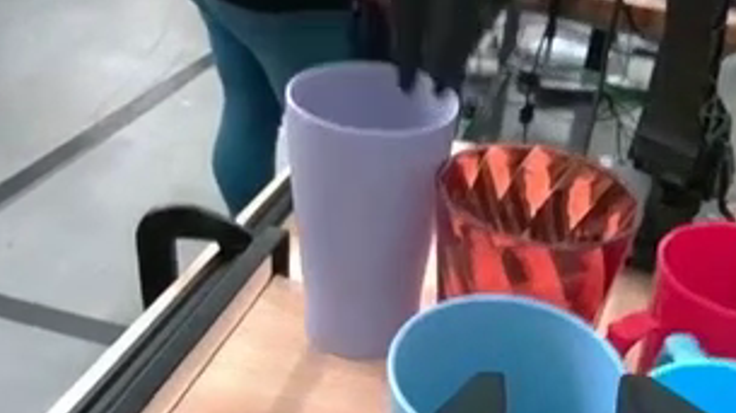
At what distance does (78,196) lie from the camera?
8.352 feet

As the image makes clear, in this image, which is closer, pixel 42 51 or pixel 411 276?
pixel 411 276

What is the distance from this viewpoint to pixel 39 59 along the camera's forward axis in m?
3.450

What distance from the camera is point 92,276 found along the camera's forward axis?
2.174 meters

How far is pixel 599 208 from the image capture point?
0.347 metres

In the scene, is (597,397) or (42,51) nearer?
(597,397)

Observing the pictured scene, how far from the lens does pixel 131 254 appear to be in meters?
2.272

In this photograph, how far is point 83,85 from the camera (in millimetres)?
3256

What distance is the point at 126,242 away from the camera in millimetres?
2321

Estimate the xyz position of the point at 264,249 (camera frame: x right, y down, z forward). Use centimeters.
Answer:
(-5.7, 2.6, 46.0)

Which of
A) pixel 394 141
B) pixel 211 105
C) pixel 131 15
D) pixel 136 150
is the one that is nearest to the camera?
pixel 394 141

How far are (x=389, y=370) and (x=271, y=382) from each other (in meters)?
0.149

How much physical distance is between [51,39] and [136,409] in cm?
360.2

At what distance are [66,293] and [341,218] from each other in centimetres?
191.2

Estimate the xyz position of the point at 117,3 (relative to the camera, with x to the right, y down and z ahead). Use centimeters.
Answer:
(-117.2, -95.8, 409.3)

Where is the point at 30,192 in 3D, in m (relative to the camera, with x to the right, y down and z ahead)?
(-0.992, -0.034, 2.546)

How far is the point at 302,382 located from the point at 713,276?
0.674ft

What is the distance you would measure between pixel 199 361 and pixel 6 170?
8.189ft

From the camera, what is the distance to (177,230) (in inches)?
28.00

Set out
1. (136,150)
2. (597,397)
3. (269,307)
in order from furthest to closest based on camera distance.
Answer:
1. (136,150)
2. (269,307)
3. (597,397)

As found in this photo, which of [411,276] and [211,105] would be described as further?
[211,105]

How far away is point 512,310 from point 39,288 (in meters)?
2.048

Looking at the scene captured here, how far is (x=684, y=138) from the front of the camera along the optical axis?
27.18 inches
